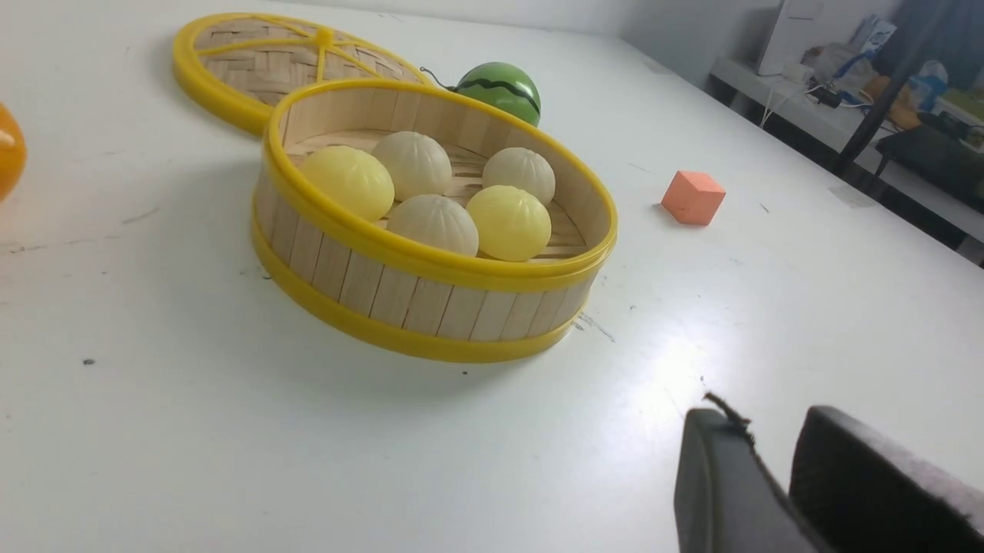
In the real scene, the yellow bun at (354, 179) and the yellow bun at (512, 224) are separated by 94mm, point to point.
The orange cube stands 39mm high.
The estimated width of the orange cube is 46mm.
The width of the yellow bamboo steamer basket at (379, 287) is 196mm.
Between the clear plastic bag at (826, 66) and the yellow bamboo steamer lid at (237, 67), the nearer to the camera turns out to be the yellow bamboo steamer lid.
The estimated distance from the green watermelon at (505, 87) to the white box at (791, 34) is 931mm.
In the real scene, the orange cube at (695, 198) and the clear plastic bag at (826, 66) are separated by 960mm, point to point.
